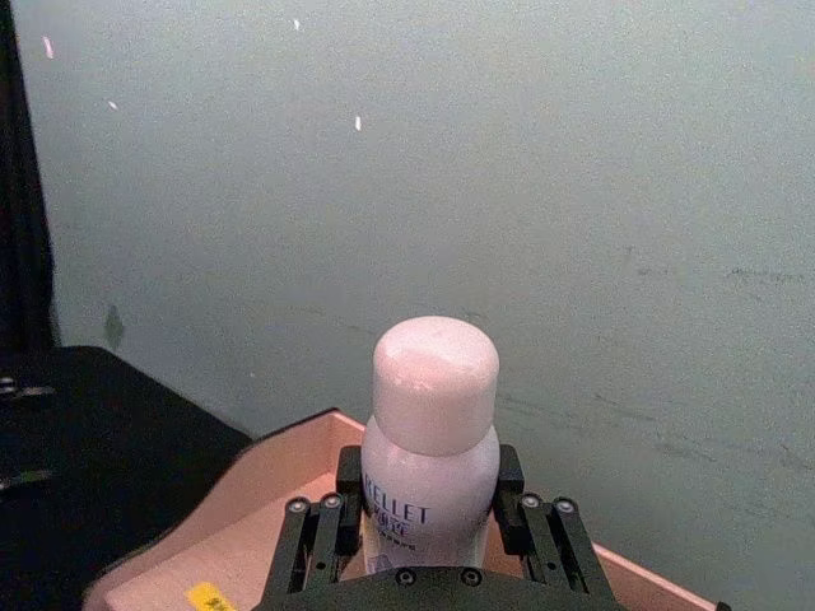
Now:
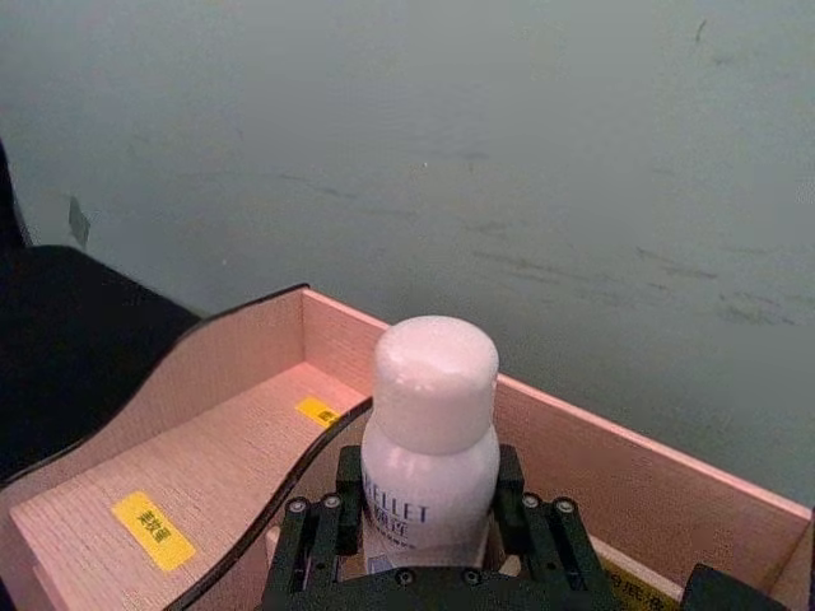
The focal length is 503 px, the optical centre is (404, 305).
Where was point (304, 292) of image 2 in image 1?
[335, 415]
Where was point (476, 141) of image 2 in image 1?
[473, 304]
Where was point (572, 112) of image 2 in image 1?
[544, 292]
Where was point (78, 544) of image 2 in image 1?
out of view
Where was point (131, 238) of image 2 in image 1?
[164, 345]
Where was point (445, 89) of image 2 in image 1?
[450, 264]
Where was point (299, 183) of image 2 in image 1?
[327, 318]
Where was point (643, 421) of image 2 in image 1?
[606, 532]
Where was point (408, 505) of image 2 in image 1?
moved
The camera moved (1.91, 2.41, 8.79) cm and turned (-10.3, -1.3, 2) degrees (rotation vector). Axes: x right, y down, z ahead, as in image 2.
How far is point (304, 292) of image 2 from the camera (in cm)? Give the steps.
Same point in image 1: (335, 415)
Lens distortion: small
With the camera's turn undone = (335, 415) rotated by (10.3, 1.3, -2) degrees = (350, 325)
Parallax in x = 350 − 304 = 46 px
Pixels from centre = 350 − 404 = -54 px
Depth = (focal length × move right − pixels from centre × move ahead) / parallax = (503 × 1.91 − (-54) × 8.79) / 46 = (960.73 − (-474.66)) / 46 = 1435.39 / 46 = 31.2 cm
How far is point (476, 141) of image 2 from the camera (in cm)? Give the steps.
Same point in image 1: (473, 304)
Lens distortion: small
With the camera's turn undone = (473, 304) rotated by (10.3, 1.3, -2) degrees = (484, 210)
Parallax in y = 210 − 141 = 69 px
Pixels from centre = 210 − 305 = -95 px
Depth = (focal length × move down − pixels from centre × move ahead) / parallax = (503 × 2.41 − (-95) × 8.79) / 69 = (1212.23 − (-835.05)) / 69 = 2047.28 / 69 = 29.7 cm
